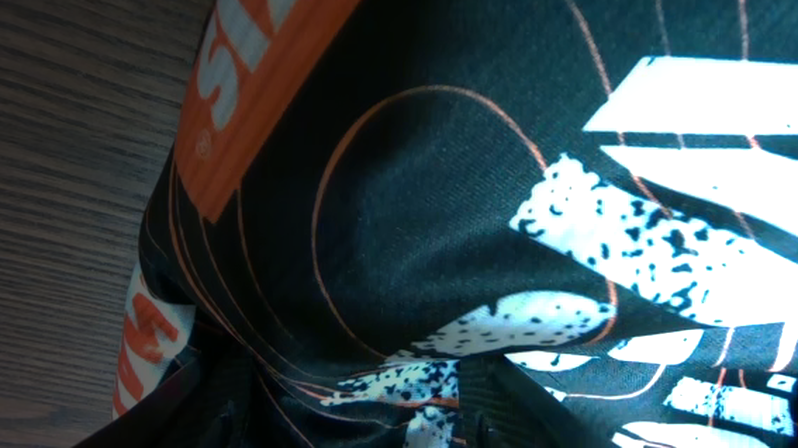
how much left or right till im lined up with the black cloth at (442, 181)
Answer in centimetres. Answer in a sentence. In the left-right direction, the black cloth at (442, 181) is displaced from the claw by 1.2 centimeters to the right.
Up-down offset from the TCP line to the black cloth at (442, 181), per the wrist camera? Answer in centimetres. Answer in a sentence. Relative to where the jaws point in the wrist view, the black cloth at (442, 181) is 4.8 centimeters up.
